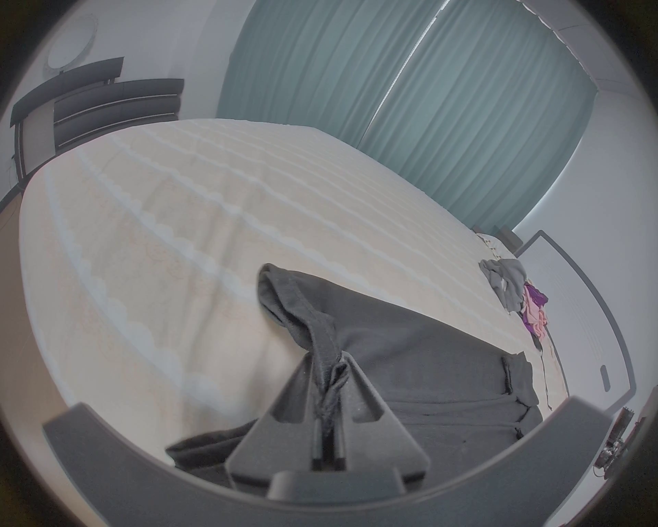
Which is further off, pixel (215,258) or pixel (346,100)? -> Pixel (346,100).
Where along the depth axis is pixel (369,366), counting from the camera? Report lengths in inches. -> 4.7 inches.
Find the distance between pixel (394,305) and pixel (369,366). Report lengths in inches. -> 2.9 inches.
Give the depth of pixel (189,297) relative to the camera. Report lengths in inches. -> 4.3 inches.
camera to pixel (446,283) distance pls
Report lengths in inches. -> 11.8 inches.
Find the real distance, not the image one, between pixel (446,283) and pixel (263,316). Report lengths in inches. -> 12.7 inches.
How much distance separates the camera from pixel (394,305)? Report lengths in inches. -> 6.8 inches.
Let me check the distance from pixel (189,297) to pixel (346,100). Report lengths in inches. -> 67.0 inches.
